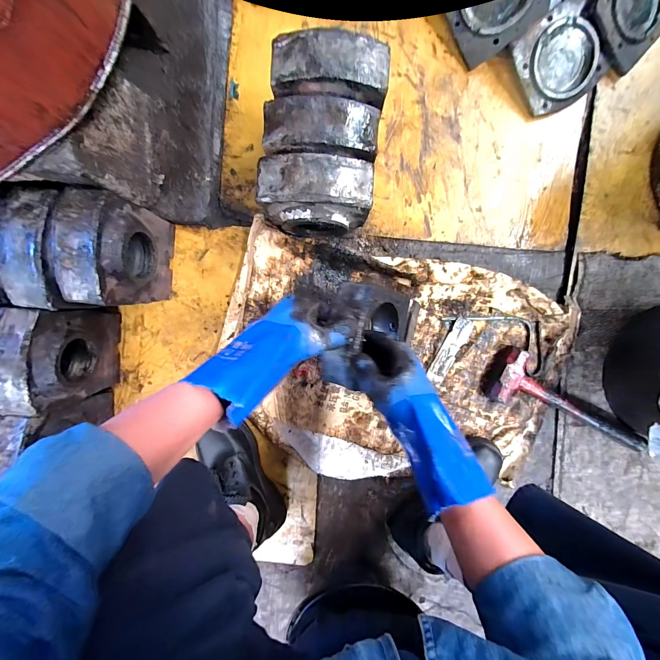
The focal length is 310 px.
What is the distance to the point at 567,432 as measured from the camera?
1.920 feet

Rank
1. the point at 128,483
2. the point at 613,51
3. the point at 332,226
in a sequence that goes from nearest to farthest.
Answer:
the point at 128,483
the point at 332,226
the point at 613,51

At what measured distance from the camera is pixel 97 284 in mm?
413

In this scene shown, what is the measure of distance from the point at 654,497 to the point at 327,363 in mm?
700

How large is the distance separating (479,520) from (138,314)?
61.8 cm

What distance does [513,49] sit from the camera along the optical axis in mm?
533

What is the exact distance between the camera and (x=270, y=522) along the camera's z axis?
21.60 inches

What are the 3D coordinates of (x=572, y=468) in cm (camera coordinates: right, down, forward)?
(46.8, 26.7, 59.0)

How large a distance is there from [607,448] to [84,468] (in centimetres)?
79.7

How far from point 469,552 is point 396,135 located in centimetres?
63.6

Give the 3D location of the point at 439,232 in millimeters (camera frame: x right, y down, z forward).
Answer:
(205, -183, 574)

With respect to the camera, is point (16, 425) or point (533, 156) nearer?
point (16, 425)

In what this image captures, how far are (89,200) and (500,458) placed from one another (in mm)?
768

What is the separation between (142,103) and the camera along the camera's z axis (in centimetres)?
50.4

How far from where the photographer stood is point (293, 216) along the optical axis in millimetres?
428

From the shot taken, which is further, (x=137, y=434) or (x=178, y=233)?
(x=178, y=233)

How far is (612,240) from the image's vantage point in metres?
0.556

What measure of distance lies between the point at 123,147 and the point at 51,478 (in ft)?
1.530

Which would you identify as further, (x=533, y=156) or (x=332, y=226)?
(x=533, y=156)

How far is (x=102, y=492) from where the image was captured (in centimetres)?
21.9

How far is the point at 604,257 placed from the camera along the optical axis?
555mm

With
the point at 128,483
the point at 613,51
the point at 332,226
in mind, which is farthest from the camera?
the point at 613,51

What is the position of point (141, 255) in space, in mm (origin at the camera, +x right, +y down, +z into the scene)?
(-317, -125, 513)
